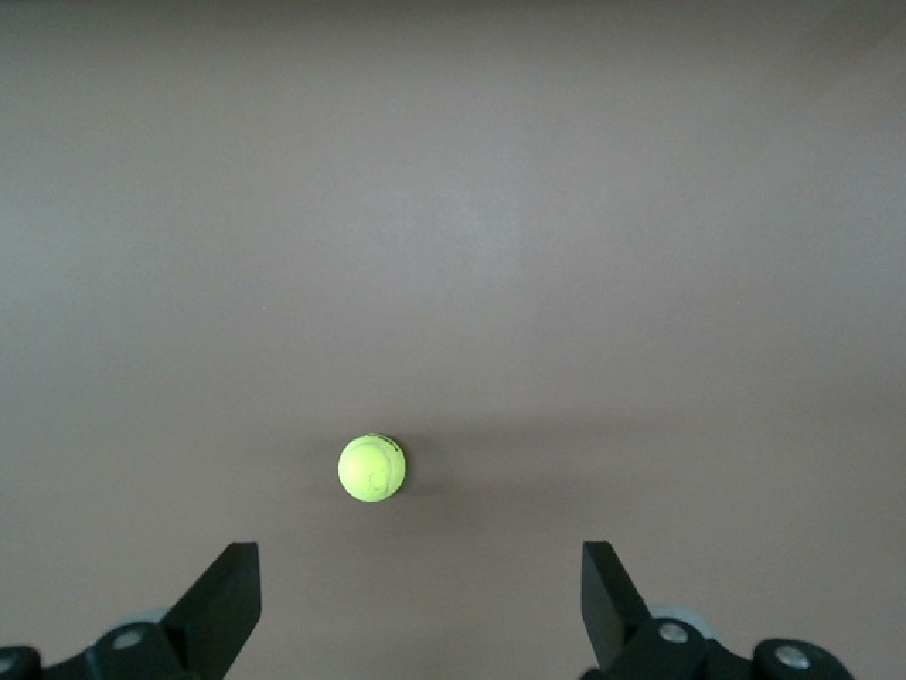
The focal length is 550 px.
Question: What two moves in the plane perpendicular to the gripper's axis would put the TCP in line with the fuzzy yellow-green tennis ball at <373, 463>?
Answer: left by 70 millimeters, then down by 80 millimeters

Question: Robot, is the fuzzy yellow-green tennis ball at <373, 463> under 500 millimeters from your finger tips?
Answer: yes

